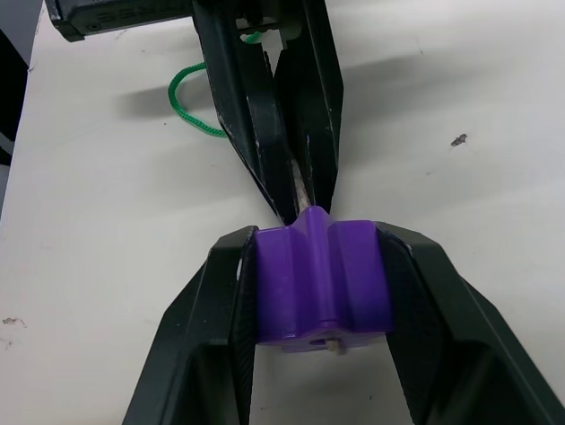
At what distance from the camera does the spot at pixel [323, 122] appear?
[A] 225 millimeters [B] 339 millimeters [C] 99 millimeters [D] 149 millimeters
C
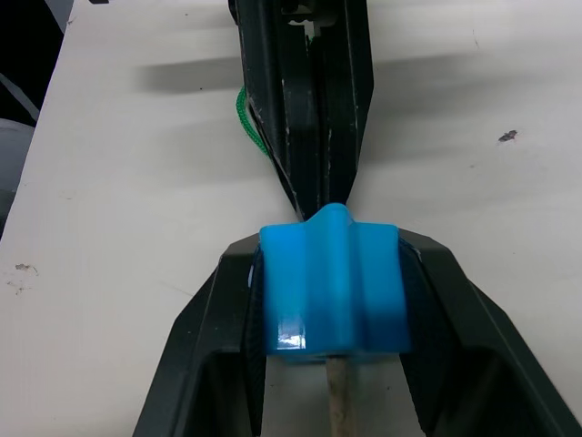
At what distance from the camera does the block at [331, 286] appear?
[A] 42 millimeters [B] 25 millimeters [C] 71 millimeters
C
